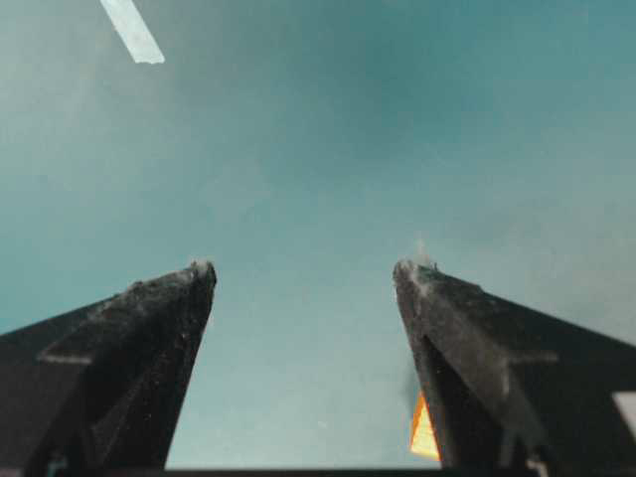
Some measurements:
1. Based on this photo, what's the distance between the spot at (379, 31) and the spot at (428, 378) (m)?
0.117
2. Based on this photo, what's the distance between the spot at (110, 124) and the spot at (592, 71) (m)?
0.156
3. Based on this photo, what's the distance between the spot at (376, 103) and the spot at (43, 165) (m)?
0.115
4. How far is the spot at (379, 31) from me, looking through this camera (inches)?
7.9
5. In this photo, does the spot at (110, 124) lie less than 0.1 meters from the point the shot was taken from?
No.
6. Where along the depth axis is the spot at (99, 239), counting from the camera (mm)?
236
